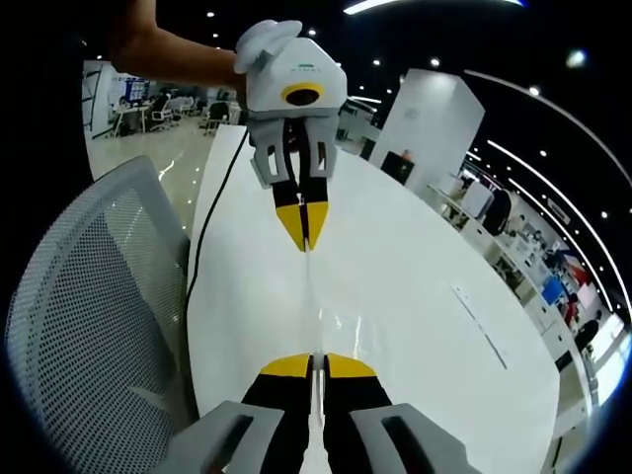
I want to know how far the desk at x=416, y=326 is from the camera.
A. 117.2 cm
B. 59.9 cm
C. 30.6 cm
C.
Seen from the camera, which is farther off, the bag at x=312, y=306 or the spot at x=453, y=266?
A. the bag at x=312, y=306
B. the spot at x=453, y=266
B.
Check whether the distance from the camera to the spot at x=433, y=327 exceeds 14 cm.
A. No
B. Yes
B.
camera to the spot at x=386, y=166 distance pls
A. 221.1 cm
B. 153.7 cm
A.
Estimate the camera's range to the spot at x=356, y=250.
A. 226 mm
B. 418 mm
B.
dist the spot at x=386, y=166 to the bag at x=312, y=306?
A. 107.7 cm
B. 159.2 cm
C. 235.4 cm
C.
